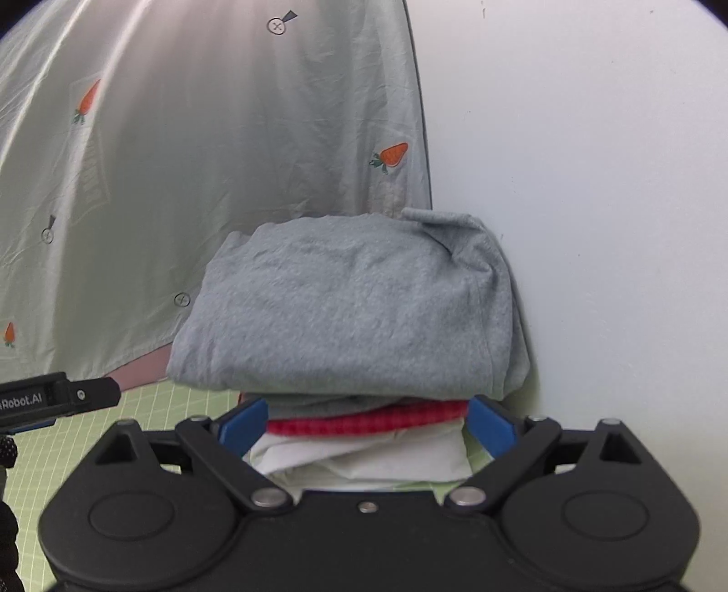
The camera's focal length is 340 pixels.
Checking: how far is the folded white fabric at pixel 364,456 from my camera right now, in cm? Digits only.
32.1

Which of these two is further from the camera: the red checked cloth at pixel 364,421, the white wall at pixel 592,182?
red checked cloth

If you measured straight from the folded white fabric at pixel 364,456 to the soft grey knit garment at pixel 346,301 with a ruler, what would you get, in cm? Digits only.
15.7

